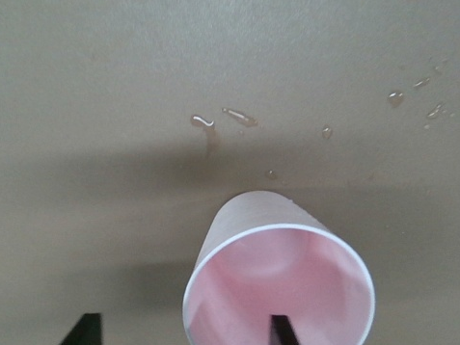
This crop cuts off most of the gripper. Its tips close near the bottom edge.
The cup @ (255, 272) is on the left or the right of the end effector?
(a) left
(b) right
b

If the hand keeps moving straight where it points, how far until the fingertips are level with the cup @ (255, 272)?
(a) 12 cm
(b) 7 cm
b

